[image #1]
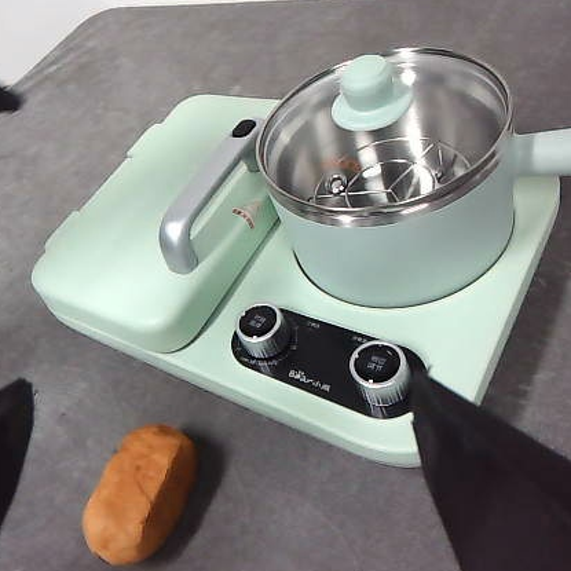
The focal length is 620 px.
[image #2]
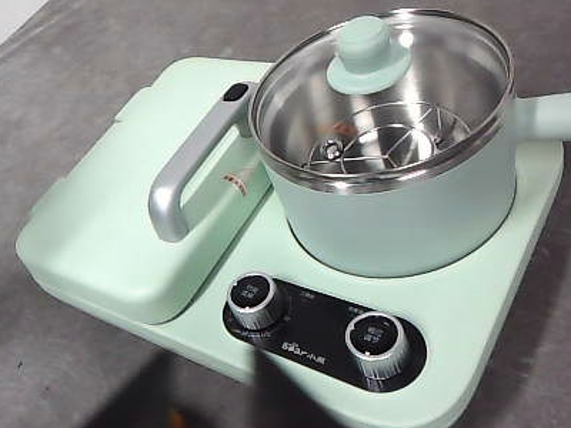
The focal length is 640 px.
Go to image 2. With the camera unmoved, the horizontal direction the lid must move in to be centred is left.
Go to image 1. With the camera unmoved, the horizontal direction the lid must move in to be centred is left.
